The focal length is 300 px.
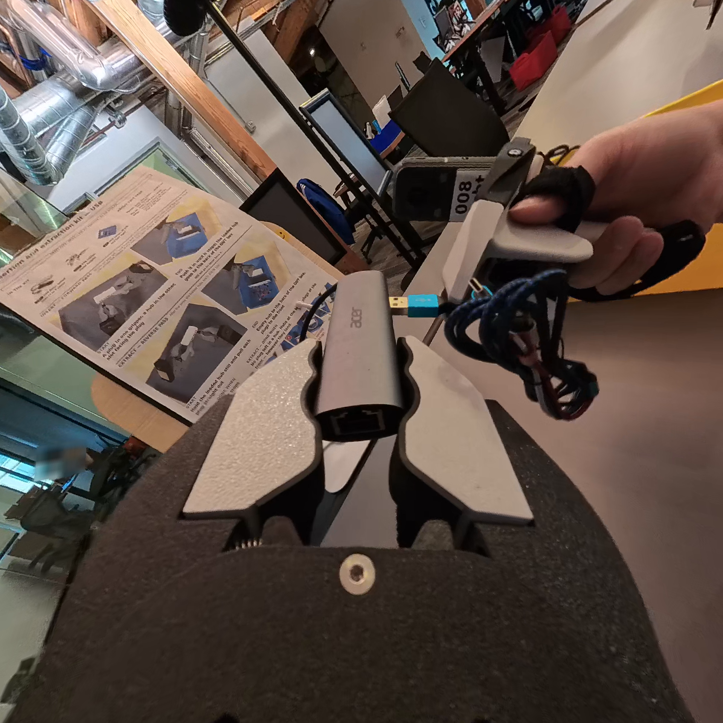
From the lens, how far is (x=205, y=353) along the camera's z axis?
0.394m

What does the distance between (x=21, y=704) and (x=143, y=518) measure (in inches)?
0.98

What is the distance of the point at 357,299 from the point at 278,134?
19.387 ft

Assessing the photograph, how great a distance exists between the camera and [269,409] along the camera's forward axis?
88mm

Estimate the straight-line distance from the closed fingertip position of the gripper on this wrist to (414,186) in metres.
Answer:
0.169

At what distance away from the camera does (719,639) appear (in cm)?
17.6

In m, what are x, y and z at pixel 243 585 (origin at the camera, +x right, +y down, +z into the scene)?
(-0.019, 0.035, 0.048)

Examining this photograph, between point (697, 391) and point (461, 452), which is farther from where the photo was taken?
point (697, 391)

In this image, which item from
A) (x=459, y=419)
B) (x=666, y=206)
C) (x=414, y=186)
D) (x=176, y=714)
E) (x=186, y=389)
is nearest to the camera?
(x=176, y=714)

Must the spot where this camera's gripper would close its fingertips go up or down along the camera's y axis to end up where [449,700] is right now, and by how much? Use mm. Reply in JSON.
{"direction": "down", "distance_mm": 51}

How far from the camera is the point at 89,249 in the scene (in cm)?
41.9

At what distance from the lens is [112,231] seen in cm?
43.1

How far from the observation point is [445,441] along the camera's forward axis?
79mm

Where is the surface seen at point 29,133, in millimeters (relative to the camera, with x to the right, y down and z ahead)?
(-2275, -1560, 2079)

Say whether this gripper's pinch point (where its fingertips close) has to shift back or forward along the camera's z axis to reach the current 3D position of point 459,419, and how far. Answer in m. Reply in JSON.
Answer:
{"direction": "back", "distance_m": 0.059}

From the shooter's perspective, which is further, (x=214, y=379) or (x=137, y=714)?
(x=214, y=379)

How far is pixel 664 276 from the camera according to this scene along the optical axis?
0.559 feet

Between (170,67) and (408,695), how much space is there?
3.483 m

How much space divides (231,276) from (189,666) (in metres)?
0.446

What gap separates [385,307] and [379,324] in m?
0.017

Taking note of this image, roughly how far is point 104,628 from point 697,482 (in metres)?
0.337

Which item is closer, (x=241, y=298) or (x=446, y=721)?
(x=446, y=721)

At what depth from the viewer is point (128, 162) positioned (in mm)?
3179

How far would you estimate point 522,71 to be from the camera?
3.469 meters

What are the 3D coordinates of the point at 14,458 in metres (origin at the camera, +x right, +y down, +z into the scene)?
(-5.283, 1.472, 4.624)

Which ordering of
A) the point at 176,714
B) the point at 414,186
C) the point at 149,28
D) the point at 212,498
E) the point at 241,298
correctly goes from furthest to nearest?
the point at 149,28 → the point at 241,298 → the point at 414,186 → the point at 212,498 → the point at 176,714

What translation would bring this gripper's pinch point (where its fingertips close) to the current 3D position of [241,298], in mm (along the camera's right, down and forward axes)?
(-166, -80, 279)
